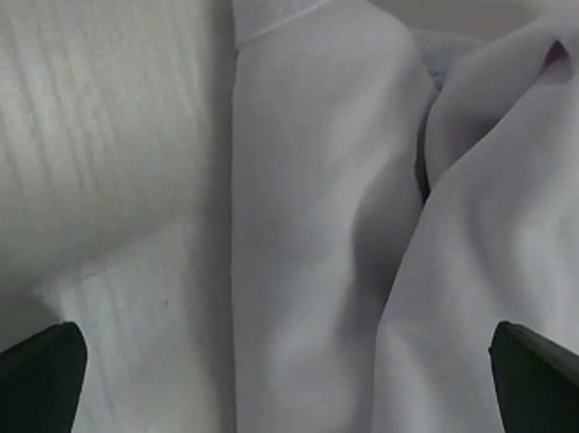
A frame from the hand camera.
Judging from the image, how far is the point at (x=81, y=182) from the point at (x=328, y=4) in millimeters?
Going straight from the point at (x=81, y=182) to the point at (x=328, y=4) covers 70 mm.
Judging from the image, how far is the point at (x=560, y=196) from the point at (x=508, y=343) in millimeters?
Going straight from the point at (x=560, y=196) to the point at (x=508, y=343) covers 44 mm.
Judging from the image, how far is the point at (x=424, y=73) from the point at (x=143, y=337) in millimeters?
Going straight from the point at (x=424, y=73) to the point at (x=143, y=337) covers 99 mm.
Could you check if the point at (x=508, y=343) is closer to the camera than 320 mm?
yes
is the point at (x=515, y=373) behind the point at (x=424, y=73) depth-wise
no
Give me the depth of the point at (x=143, y=337). Answer in millimeters.
In this image, the depth of the point at (x=143, y=337) is roughly 165 mm.
Could you estimate how far the point at (x=328, y=4) is from the camera in millimeters?
In this image, the depth of the point at (x=328, y=4) is roughly 165 mm.
